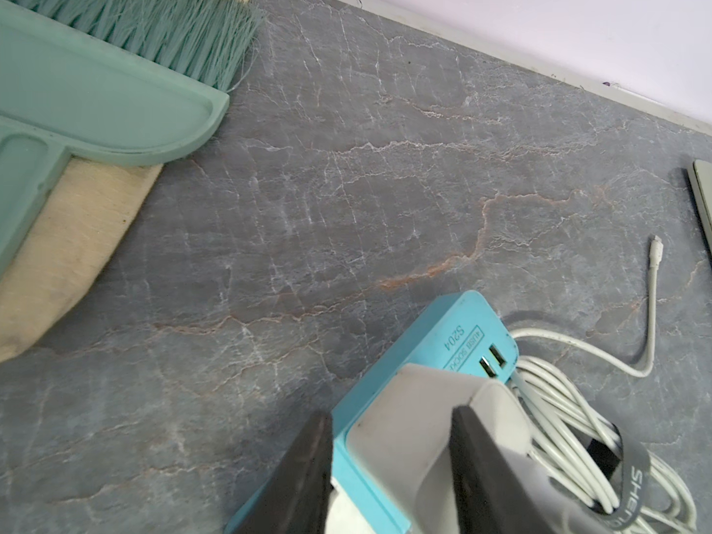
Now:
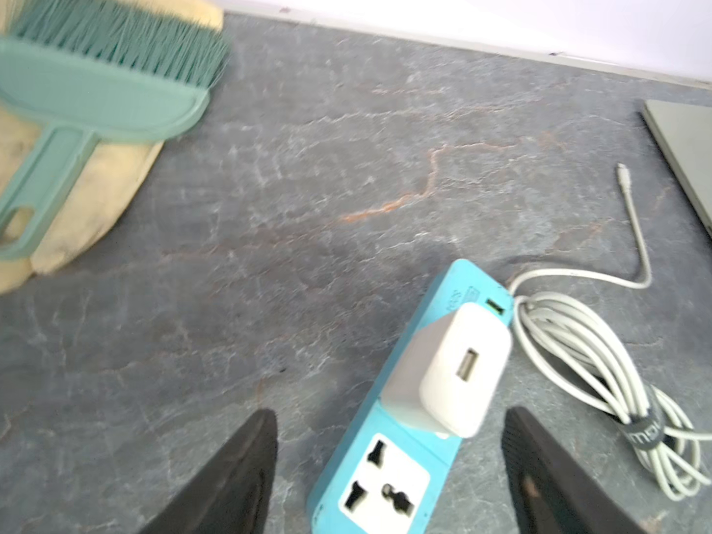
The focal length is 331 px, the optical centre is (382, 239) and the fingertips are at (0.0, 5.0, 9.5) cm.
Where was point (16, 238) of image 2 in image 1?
out of view
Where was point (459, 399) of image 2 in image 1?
out of view
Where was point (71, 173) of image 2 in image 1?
[28, 212]
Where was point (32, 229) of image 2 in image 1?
out of view
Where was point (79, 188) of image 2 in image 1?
[39, 234]
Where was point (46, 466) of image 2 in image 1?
out of view
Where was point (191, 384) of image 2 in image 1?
[185, 513]
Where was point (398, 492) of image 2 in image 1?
out of view
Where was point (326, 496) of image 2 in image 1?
out of view
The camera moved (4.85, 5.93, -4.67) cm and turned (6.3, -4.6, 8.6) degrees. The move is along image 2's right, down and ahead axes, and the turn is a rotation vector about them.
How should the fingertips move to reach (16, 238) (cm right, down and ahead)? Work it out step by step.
Same point in image 1: out of view, so can't triangulate
Estimated depth ≈ 16.6 cm
Right of the camera = (x − centre x) × depth ÷ focal length = (16 − 382) × 16.6 ÷ 331 = -18.4 cm
Down from the camera = (y − centre y) × depth ÷ focal length = (238 − 239) × 16.6 ÷ 331 = -0.1 cm
Offset = (right, down, depth) − fingertips = (-18.4, -0.1, 16.6) − (0.0, 5.0, 9.5) = (-18.4, -5.1, 7.1) cm
If I closed now, would that point be between the fingertips? no
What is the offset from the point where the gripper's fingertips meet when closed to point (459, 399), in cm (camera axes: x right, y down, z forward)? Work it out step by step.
Same point in image 1: out of view, so can't triangulate
Estimated depth ≈ 12.3 cm
Right of the camera ≈ 2.8 cm
Down from the camera ≈ 5.5 cm
Offset = (right, down, depth) − fingertips = (2.8, 5.5, 12.3) − (0.0, 5.0, 9.5) = (2.8, 0.5, 2.8) cm
If I closed now, would that point be between the fingertips? no
